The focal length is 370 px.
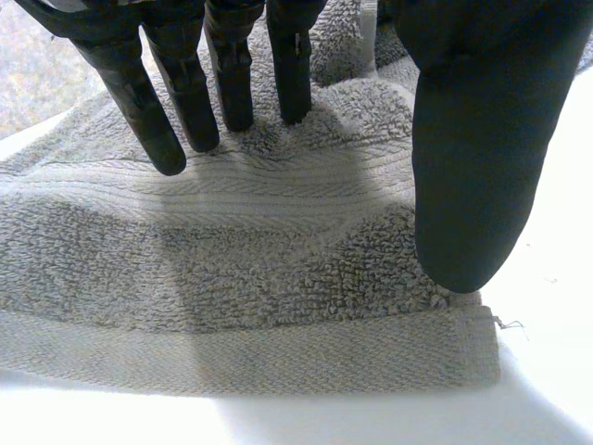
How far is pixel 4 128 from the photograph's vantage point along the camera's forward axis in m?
0.58

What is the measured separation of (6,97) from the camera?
566mm

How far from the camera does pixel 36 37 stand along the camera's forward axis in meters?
0.55

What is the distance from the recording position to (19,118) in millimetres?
585

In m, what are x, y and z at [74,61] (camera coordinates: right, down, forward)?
(-0.358, -0.264, 0.579)

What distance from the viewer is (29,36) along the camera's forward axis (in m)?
0.54

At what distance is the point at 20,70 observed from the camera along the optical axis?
558 millimetres

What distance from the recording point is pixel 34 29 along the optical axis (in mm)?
541

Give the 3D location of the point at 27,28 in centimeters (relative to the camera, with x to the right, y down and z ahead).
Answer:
(-40.2, -29.4, 53.8)

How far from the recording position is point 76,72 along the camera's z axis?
1.924 ft

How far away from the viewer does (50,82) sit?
0.58 m
